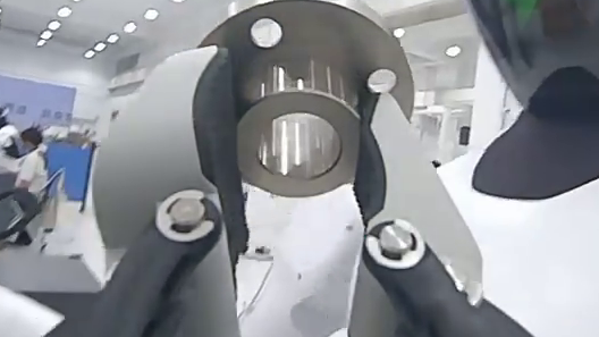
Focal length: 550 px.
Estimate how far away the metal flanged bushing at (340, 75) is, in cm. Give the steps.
Real size ≈ 4.0 cm
Edges: (240, 108), (405, 55)
Size in the image = √((405 − 240)² + (108 − 55)²) = 173 px
Depth = focal length × real size / size in the image = 550 × 4.0 / 173 = 12.7 cm
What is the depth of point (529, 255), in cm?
30.5
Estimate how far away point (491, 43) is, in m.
0.407
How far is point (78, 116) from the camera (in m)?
7.634
